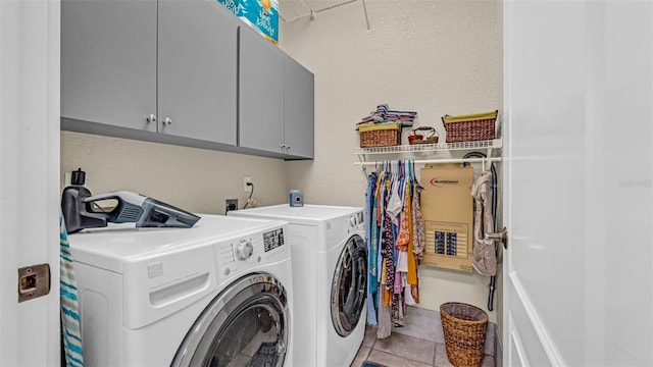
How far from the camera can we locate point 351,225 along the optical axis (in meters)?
1.82

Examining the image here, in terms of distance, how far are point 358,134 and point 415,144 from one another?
1.74 feet

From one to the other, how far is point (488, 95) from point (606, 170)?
6.26ft

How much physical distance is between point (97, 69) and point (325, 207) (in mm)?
1540

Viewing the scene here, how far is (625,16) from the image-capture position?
1.10 feet

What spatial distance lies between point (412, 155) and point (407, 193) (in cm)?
39

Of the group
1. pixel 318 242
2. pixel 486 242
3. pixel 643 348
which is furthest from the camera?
pixel 486 242

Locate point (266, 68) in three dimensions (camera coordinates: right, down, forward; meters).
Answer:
(-0.40, -0.78, 1.91)

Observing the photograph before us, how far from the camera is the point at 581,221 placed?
0.43 metres

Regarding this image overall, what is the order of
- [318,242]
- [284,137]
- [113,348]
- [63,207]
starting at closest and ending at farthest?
[113,348]
[63,207]
[318,242]
[284,137]

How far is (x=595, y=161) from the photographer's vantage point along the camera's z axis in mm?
392

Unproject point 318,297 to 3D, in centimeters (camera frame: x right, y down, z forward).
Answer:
(-4, 58, 145)

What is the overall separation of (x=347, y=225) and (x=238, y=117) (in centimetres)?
93

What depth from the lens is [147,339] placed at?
0.72m

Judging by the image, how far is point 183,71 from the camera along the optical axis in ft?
4.47

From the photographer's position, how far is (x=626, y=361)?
0.33 meters

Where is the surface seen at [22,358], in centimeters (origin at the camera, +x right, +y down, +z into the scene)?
(-53, 31, 50)

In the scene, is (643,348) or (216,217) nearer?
(643,348)

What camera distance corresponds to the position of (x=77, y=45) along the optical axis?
0.99 metres

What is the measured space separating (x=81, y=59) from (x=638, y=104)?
145cm

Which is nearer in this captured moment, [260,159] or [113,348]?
[113,348]

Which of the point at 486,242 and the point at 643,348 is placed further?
the point at 486,242

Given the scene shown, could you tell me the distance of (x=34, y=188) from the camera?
0.50m
